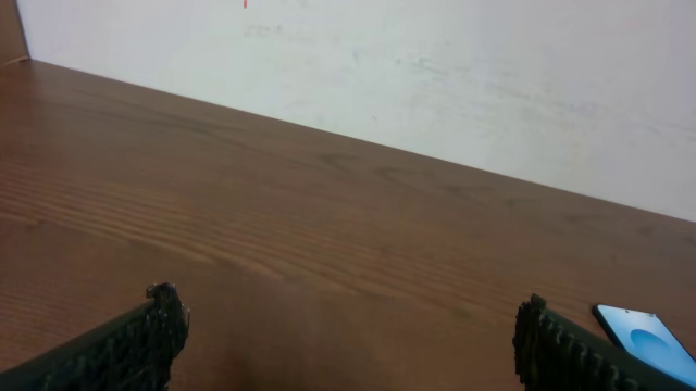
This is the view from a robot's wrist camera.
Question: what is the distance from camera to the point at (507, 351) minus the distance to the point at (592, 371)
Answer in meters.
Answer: It's 0.240 m deeper.

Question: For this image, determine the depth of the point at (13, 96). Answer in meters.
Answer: Around 0.463 m.

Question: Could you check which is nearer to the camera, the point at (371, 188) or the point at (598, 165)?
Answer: the point at (371, 188)

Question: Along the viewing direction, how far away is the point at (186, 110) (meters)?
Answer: The depth is 0.549 m.

